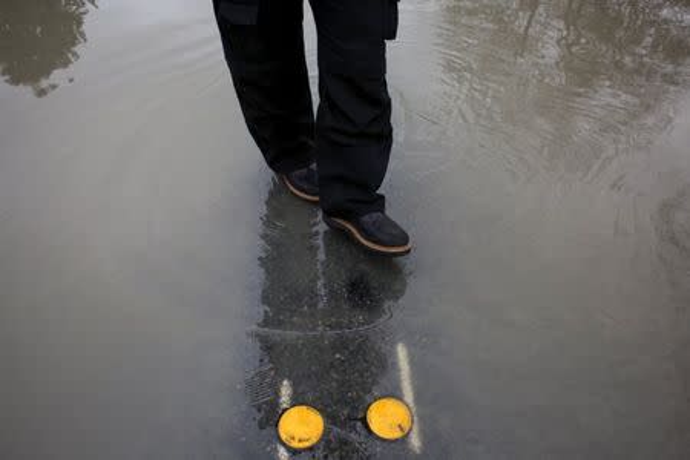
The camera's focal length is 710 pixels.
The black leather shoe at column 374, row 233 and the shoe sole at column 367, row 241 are 0.03m apart.
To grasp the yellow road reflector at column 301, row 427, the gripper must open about 0.09m.
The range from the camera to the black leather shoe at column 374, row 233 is 1.74m.
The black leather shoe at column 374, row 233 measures 0.10m across.
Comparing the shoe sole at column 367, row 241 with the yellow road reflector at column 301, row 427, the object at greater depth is the shoe sole.
